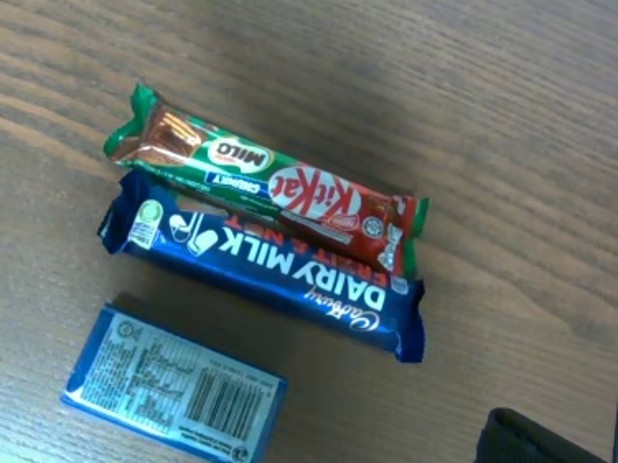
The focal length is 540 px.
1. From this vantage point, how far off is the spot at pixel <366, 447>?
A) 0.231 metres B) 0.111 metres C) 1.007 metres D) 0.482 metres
A
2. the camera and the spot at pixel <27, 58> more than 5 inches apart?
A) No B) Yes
B
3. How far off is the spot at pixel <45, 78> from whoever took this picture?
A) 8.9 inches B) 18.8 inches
A
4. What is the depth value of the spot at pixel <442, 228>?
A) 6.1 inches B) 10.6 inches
B
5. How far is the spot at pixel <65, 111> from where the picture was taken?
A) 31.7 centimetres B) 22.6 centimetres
B
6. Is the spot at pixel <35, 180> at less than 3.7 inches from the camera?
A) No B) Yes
A
